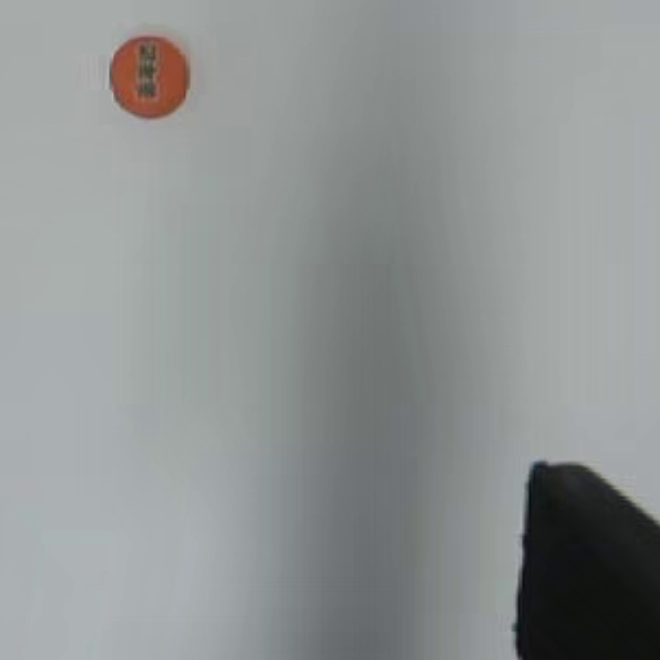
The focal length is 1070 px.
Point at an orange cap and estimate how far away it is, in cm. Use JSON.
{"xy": [151, 64], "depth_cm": 41.5}
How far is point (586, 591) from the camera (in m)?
0.101
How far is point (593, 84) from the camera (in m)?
0.421
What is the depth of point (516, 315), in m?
0.413
